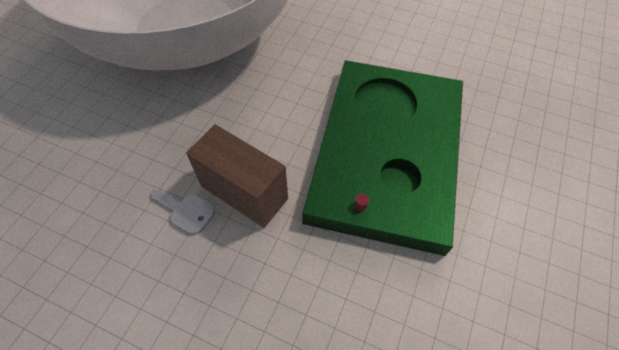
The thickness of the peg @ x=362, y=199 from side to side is 0.8 centimetres.
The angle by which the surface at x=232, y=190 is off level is 90 degrees.
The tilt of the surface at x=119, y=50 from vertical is 12 degrees.
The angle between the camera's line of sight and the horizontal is 59 degrees.
